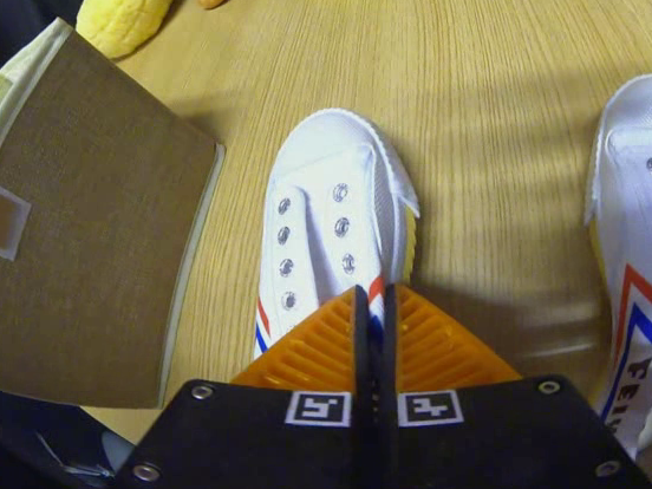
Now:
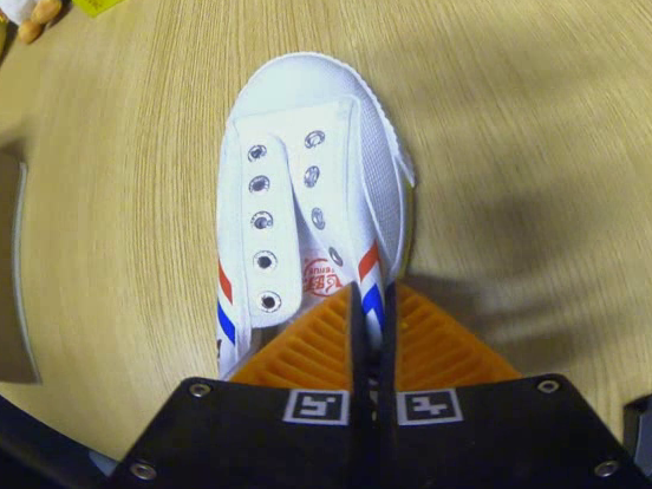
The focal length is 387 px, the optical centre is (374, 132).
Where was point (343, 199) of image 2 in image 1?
out of view
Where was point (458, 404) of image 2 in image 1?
on the gripper
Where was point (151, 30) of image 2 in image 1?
[411, 16]
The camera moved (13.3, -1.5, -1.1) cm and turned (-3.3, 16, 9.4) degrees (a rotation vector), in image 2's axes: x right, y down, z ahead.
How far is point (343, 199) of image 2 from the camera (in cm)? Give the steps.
In image 1: out of view, so can't triangulate
Depth ≈ 14.3 cm
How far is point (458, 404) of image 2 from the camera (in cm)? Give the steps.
In image 1: it moves with the camera, so can't triangulate
Depth ≈ 6.2 cm
